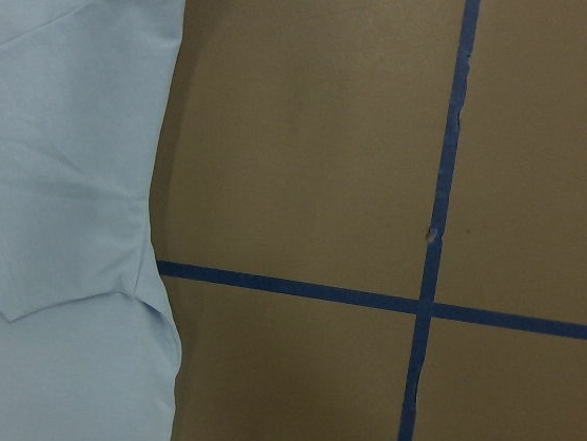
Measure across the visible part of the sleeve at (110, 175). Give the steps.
True size ~ 18.6 cm
Edges: (47, 23), (148, 268)
Size in pixels = sqrt((148 - 47)**2 + (268 - 23)**2) = 265 px
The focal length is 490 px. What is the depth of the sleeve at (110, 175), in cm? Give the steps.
Distance = focal length * true size / size in pixels = 490 * 18.6 / 265 = 34.4 cm
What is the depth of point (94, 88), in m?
0.341
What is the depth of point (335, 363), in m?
0.334
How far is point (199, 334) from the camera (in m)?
0.336
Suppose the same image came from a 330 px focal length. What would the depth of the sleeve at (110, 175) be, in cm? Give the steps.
Distance = focal length * true size / size in pixels = 330 * 18.6 / 265 = 23.2 cm
